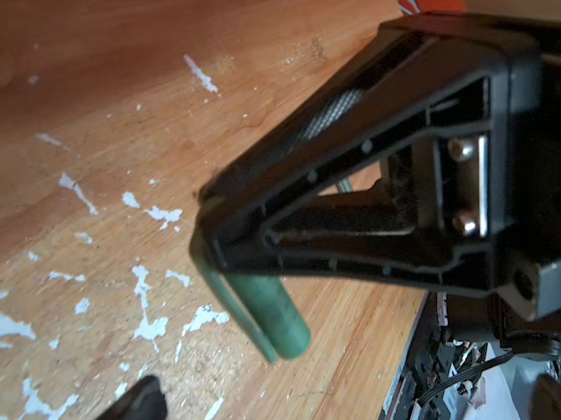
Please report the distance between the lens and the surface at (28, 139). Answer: Roughly 18.6 centimetres.
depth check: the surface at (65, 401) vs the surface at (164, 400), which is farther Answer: The surface at (65, 401).
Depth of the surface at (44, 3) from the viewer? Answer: Roughly 19.7 centimetres.
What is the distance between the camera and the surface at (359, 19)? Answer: Roughly 41.7 centimetres.
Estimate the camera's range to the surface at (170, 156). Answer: Roughly 23.1 centimetres.
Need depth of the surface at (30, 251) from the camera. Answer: Roughly 18.2 centimetres.
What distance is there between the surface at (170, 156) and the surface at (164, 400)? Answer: Roughly 14.7 centimetres.
